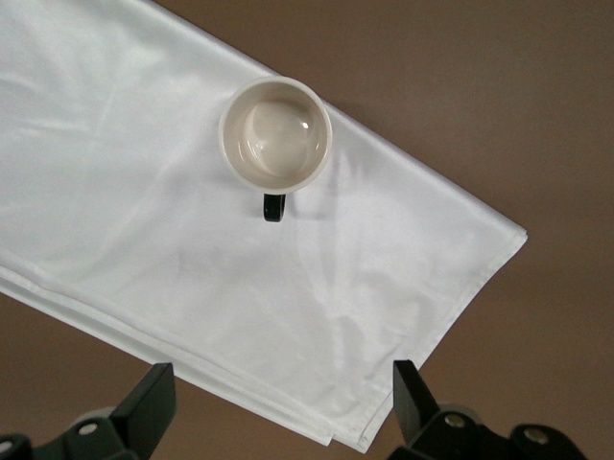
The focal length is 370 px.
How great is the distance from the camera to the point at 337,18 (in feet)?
1.20

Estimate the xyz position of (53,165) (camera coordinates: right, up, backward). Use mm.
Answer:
(-273, 71, -392)

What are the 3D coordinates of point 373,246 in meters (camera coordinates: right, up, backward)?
(0.071, -0.017, -0.412)

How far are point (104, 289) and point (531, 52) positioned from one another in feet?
1.72

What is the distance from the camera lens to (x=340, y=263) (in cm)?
41.7

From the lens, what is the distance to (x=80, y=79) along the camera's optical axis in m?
0.37

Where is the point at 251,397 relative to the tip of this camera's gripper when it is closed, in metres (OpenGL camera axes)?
(-0.060, -0.144, -0.290)

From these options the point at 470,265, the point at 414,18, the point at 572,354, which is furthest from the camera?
the point at 572,354

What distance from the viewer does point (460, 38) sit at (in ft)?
1.21

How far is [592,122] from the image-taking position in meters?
0.39

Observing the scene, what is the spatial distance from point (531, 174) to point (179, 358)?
0.45 meters

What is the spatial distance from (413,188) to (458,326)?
175mm

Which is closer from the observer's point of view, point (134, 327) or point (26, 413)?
point (134, 327)

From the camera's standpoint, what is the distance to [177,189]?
1.310 feet

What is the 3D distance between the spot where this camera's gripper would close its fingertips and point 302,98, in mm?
257

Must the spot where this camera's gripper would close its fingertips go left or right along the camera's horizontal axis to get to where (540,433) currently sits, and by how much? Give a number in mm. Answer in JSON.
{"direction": "right", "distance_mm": 70}

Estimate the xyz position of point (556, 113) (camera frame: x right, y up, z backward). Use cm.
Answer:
(25.8, 12.3, -38.3)

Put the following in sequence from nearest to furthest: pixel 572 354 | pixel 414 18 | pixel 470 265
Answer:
pixel 414 18 < pixel 470 265 < pixel 572 354

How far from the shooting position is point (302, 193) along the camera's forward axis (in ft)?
1.31

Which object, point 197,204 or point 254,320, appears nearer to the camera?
point 197,204

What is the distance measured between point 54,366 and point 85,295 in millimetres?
107

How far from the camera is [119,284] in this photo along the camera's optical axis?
0.42 m

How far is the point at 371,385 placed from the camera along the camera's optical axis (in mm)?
452

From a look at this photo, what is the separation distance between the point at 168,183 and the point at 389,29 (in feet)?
0.91

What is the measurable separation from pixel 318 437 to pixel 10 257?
422 mm

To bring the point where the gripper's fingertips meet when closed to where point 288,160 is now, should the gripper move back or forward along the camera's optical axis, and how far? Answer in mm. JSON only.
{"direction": "forward", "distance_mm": 228}

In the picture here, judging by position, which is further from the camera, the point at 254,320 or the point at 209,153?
the point at 254,320
